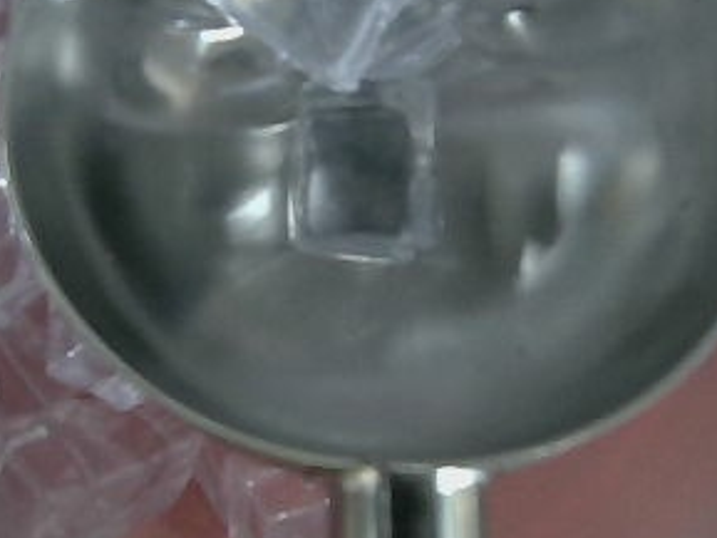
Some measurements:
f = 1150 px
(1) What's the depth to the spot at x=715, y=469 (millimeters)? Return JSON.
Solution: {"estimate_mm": 189}
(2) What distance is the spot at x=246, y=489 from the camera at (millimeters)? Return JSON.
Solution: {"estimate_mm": 209}
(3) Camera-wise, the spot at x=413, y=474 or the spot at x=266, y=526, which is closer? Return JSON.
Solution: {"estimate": "spot at x=413, y=474"}
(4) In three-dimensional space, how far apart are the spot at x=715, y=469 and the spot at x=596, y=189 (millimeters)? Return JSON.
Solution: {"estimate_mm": 70}
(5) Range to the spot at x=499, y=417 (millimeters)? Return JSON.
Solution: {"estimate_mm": 124}
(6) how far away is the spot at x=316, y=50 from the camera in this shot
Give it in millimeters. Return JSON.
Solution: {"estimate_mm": 142}
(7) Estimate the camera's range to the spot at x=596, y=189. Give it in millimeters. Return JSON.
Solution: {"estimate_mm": 141}
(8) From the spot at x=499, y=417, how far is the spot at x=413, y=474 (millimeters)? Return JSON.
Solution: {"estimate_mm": 19}
